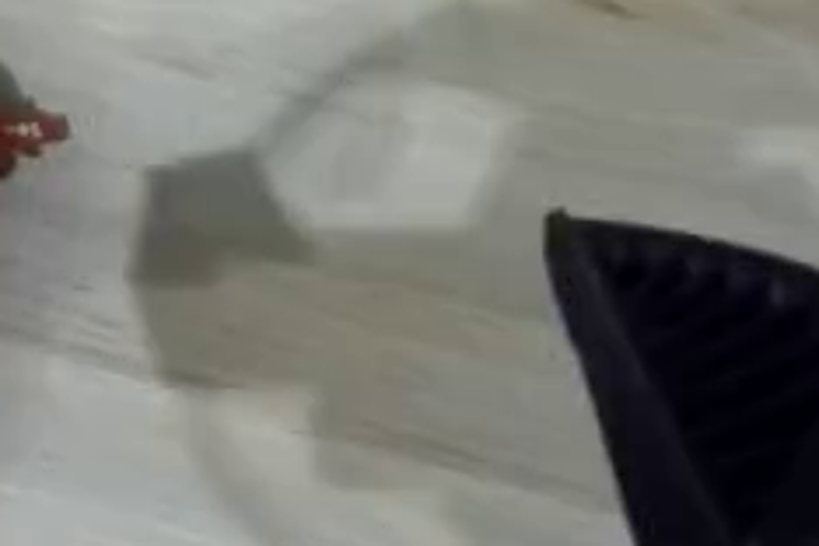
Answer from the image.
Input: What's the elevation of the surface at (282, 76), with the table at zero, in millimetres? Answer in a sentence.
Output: It's 0 millimeters up.
